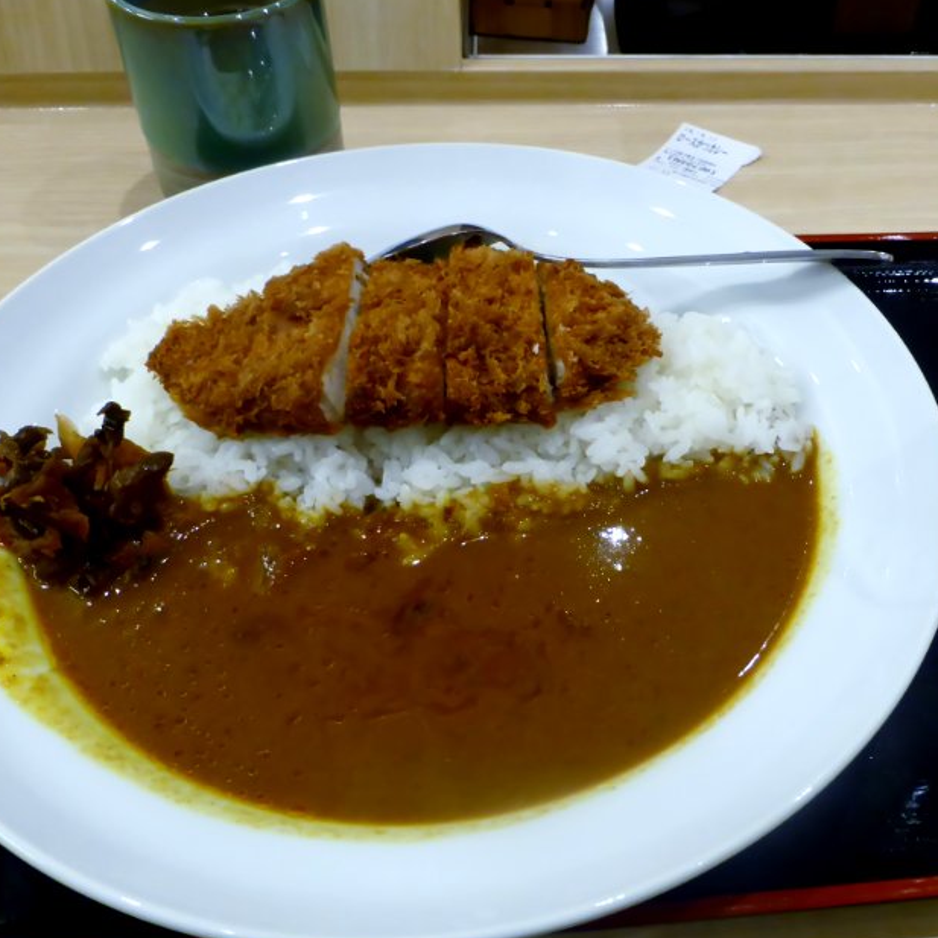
Estimate the actual length of the white rice. Answer in millimeters. Number only.
190

How long is the sliced tonkatsu seen at x=408, y=344, measured along its longest visible side? Answer in millimeters. Number only.
142

What is the depth value of the white rice? Answer in millimeters. Number only.
391

